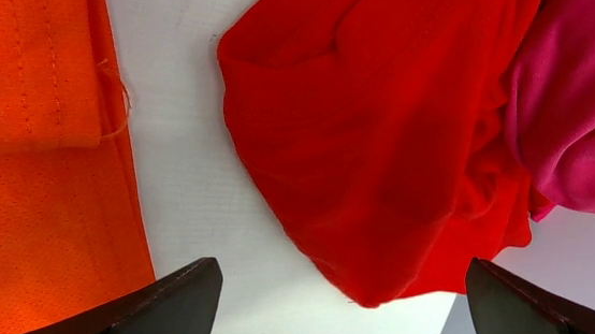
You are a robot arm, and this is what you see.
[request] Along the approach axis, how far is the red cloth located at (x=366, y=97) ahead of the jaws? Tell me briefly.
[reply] Something like 3.8 cm.
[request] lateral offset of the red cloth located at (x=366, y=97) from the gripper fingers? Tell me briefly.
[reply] Should be 0.9 cm right.
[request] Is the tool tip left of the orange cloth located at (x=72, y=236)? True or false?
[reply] false
